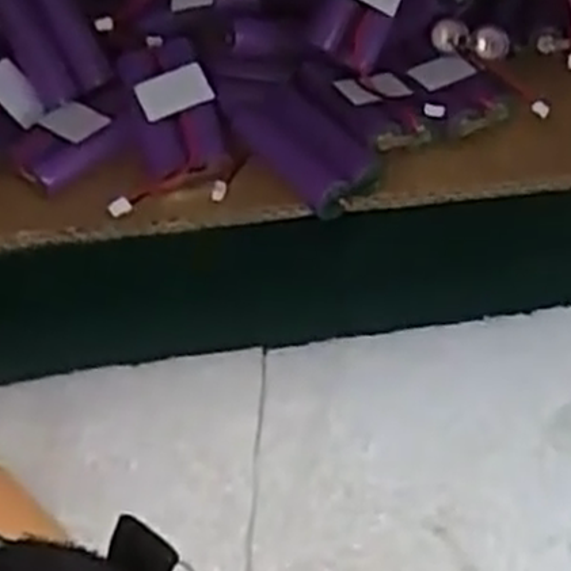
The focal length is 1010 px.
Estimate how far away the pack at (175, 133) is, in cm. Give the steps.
Endpoints: (174, 38), (213, 172)
True size: about 6.1 cm
Size in pixels = sqrt((213 - 174)^2 + (172 - 38)^2) = 140 px
Distance from the camera = focal length * true size / size in pixels = 1010 * 6.1 / 140 = 44.0 cm
